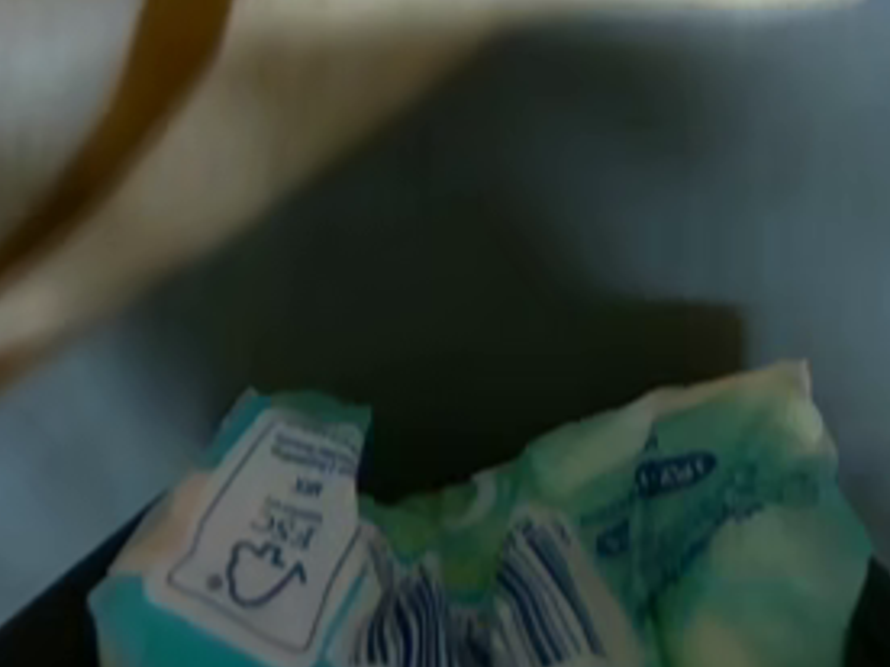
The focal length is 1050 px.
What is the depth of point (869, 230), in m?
0.092
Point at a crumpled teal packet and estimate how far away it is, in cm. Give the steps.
Pixel: (478, 581)
Edge pixels: (117, 559), (869, 559)
Size in pixels = 869 - 117 = 752 px
True size ≈ 5.2 cm
Depth = focal length * true size / size in pixels = 1050 * 5.2 / 752 = 7.3 cm
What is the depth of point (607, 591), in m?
0.074
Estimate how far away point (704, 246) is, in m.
0.092
